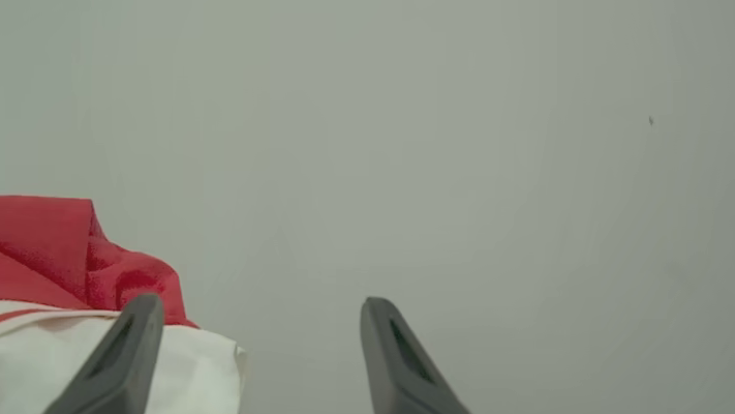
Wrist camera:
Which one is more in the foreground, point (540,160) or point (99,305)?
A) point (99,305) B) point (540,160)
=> A)
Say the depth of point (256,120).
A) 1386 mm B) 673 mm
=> B)
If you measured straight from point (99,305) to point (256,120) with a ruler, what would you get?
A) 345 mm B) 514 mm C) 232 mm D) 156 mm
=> B)
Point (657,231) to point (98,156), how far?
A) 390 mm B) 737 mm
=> B)
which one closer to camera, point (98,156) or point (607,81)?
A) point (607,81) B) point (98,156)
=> A)
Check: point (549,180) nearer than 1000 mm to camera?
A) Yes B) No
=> A)
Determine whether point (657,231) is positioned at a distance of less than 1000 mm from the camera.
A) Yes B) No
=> A)
